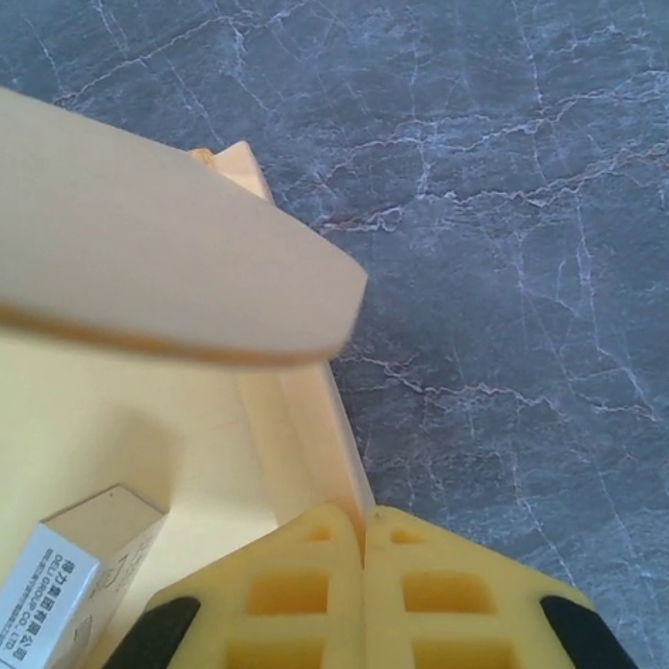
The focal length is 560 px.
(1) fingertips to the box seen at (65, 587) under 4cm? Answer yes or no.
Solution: no
